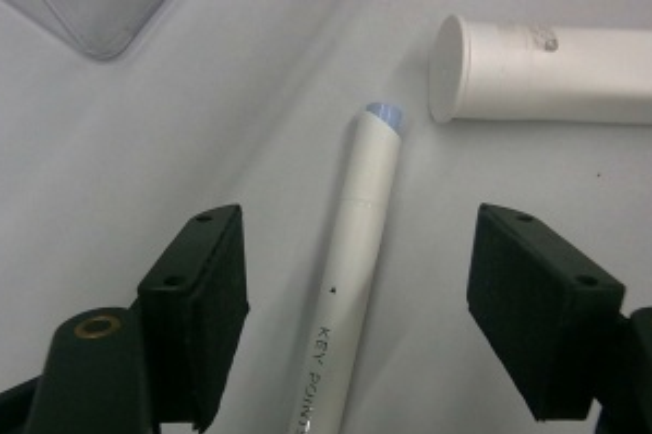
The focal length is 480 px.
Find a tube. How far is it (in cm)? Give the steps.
Position in the image: (609, 75)
Endpoints: (604, 122), (606, 28)
Apparent size = sqrt((606 - 604)^2 + (122 - 28)^2) = 94 px
Physical size: about 2.4 cm
Distance = focal length * physical size / apparent size = 480 * 2.4 / 94 = 12.3 cm
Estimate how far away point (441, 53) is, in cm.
12.7
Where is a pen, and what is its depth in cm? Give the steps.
Position in the image: (345, 286)
Endpoints: (314, 310), (363, 321)
Apparent size = sqrt((363 - 314)^2 + (321 - 310)^2) = 50 px
Physical size: about 1.3 cm
Distance = focal length * physical size / apparent size = 480 * 1.3 / 50 = 12.5 cm
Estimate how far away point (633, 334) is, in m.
0.067
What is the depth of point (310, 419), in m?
0.120
